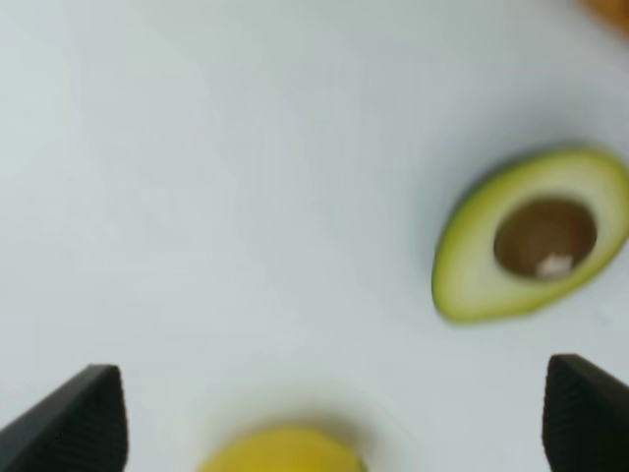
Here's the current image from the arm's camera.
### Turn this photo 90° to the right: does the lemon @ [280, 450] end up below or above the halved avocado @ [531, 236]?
Above.

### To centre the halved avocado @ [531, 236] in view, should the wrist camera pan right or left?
Right.

